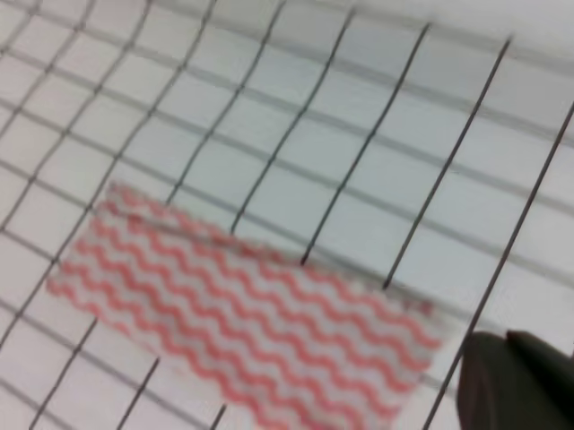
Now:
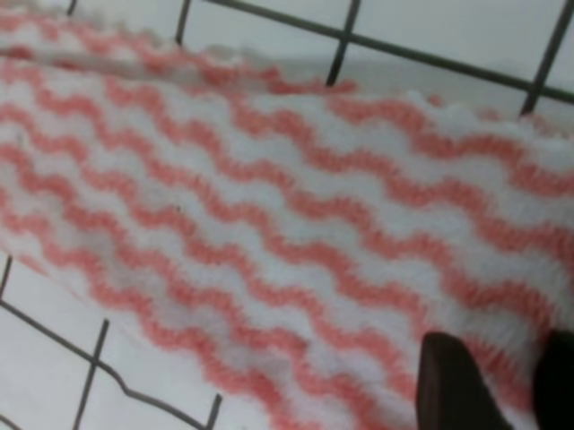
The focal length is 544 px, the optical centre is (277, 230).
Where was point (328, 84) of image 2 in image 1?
[301, 264]
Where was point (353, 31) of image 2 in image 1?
[315, 244]
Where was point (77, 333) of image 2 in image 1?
[134, 376]
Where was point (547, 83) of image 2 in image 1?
[391, 282]
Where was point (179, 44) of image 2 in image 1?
[232, 233]
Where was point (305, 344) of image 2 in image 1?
[274, 386]
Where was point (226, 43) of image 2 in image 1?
[254, 237]
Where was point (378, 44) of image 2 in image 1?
[324, 253]
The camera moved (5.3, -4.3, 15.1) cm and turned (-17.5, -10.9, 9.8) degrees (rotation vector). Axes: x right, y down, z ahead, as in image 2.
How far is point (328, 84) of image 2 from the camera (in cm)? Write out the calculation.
Same point in image 1: (301, 264)
Lens distortion: small
With the camera's turn undone = (301, 264) rotated by (17.5, 10.9, -9.8) degrees = (400, 80)
Shift in x = 400 − 328 = 72 px
Pixels from centre = 400 − 277 = 123 px
Depth = (focal length × move right − pixels from centre × move ahead) / shift = (544 × 5.3 − 123 × 15.1) / 72 = (2883.2 − 1857.3) / 72 = 1025.9 / 72 = 14.2 cm
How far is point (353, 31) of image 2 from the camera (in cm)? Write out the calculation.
Same point in image 1: (315, 244)
Lens distortion: small
With the camera's turn undone = (315, 244) rotated by (17.5, 10.9, -9.8) degrees = (413, 55)
Shift in x = 413 − 353 = 60 px
Pixels from centre = 413 − 277 = 136 px
Depth = (focal length × move right − pixels from centre × move ahead) / shift = (544 × 5.3 − 136 × 15.1) / 60 = (2883.2 − 2053.6) / 60 = 829.6 / 60 = 13.8 cm
